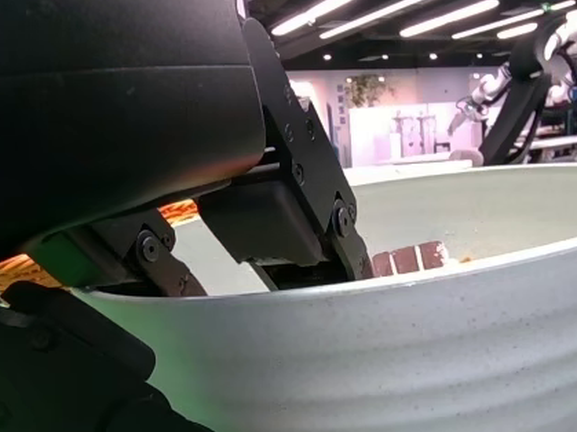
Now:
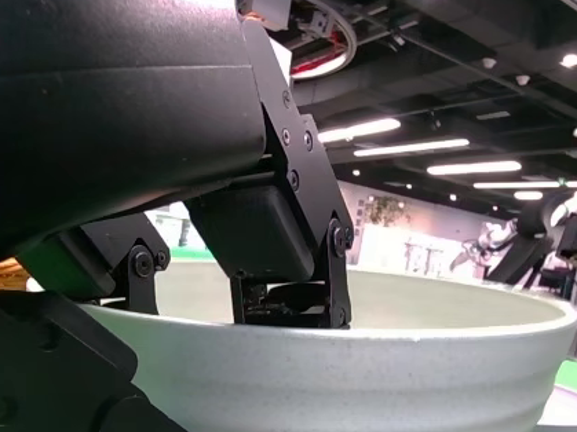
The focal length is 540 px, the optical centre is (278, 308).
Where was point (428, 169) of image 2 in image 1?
[402, 33]
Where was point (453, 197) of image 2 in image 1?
[434, 55]
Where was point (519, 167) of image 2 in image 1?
[497, 3]
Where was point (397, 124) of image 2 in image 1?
out of view
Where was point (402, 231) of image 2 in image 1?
[389, 107]
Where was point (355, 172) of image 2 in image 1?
[326, 57]
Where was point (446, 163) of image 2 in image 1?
[419, 20]
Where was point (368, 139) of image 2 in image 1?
[331, 17]
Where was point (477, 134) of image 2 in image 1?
out of view
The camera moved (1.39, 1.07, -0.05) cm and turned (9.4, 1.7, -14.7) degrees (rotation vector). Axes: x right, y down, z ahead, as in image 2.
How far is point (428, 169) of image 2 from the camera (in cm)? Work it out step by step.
Match in image 1: (402, 33)
Lens distortion: small
Without the rotation = (402, 33) rotated by (-9.4, -1.7, 14.7) degrees = (429, 172)
Parallax in y = 172 − 169 = 3 px, too small to triangulate
Estimated depth ≈ 610.7 cm
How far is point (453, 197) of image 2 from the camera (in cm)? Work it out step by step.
Match in image 1: (434, 55)
Lens distortion: small
Without the rotation = (434, 55) rotated by (-9.4, -1.7, 14.7) degrees = (453, 199)
Parallax in y = 199 − 197 = 2 px, too small to triangulate
Estimated depth ≈ 630.7 cm
